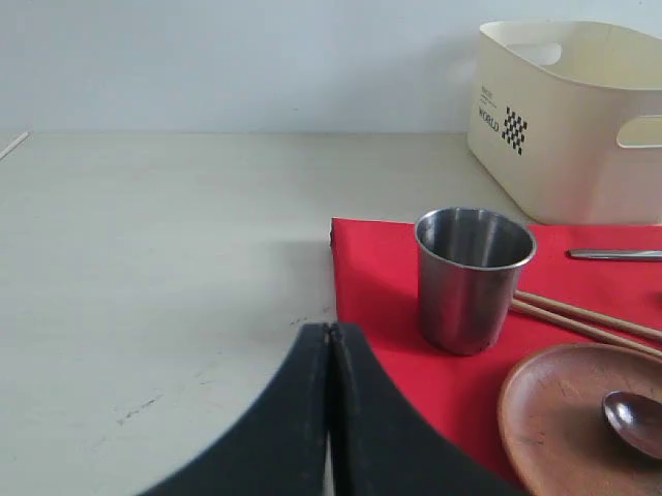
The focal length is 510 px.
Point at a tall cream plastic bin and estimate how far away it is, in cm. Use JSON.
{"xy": [566, 129], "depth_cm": 43.1}
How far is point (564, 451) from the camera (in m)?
0.275
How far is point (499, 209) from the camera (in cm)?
51.2
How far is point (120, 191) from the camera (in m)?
0.535
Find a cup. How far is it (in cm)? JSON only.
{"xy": [474, 252], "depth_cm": 35.8}
